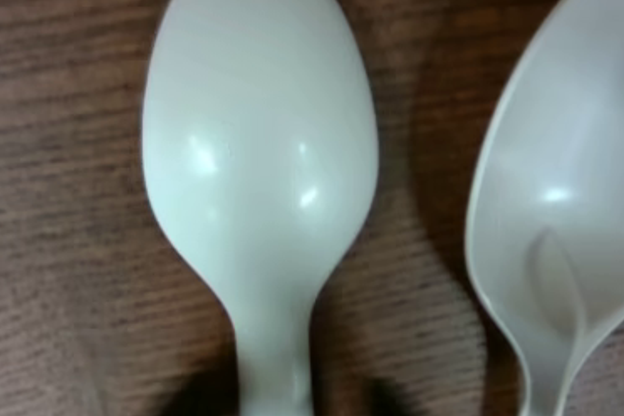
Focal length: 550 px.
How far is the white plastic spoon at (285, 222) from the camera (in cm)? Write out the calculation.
Real size ≈ 3.0 cm
Opposite edges: (158, 222), (363, 222)
Size in the image = 363 - 158 = 205 px
Depth = focal length × real size / size in the image = 550 × 3.0 / 205 = 8.0 cm
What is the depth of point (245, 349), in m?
0.089
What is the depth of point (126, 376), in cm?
9.5
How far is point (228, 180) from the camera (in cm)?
7.6
